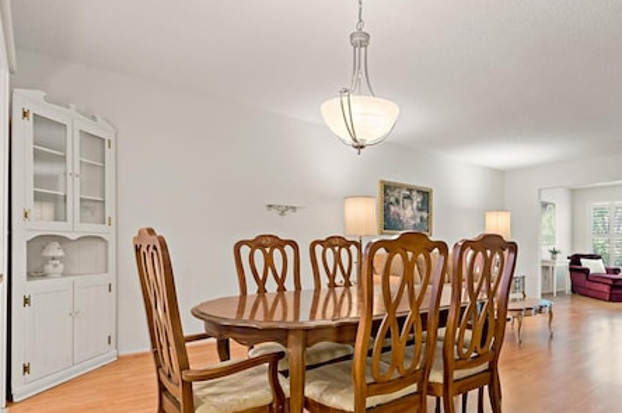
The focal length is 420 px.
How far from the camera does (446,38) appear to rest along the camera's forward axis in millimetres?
2966

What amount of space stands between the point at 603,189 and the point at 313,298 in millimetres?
8876

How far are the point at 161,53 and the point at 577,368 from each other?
13.8ft

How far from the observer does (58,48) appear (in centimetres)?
348

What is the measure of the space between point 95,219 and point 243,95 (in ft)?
5.77

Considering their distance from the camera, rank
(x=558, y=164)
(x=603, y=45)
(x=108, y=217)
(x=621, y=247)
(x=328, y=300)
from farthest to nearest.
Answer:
(x=621, y=247), (x=558, y=164), (x=108, y=217), (x=603, y=45), (x=328, y=300)

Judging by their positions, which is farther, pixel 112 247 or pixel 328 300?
pixel 112 247

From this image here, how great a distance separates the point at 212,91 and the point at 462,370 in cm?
347

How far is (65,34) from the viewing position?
10.6 feet

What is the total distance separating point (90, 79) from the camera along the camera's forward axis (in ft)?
12.6

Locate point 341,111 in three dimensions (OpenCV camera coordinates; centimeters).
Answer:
(18, -55, 249)

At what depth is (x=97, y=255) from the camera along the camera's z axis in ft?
12.1

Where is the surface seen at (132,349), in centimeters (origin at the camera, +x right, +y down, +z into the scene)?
(-157, 128, 389)

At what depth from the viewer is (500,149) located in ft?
20.3

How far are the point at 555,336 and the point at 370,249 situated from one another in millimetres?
4095

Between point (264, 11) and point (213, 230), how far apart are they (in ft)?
7.57

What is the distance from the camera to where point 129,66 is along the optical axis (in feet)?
12.4

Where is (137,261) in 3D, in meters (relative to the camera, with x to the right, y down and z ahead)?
(-0.71, 0.23, 1.84)

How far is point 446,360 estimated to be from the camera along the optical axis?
180 centimetres

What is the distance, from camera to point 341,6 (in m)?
2.64

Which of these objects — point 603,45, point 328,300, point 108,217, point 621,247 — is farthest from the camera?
point 621,247

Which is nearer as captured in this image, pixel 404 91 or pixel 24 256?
pixel 24 256
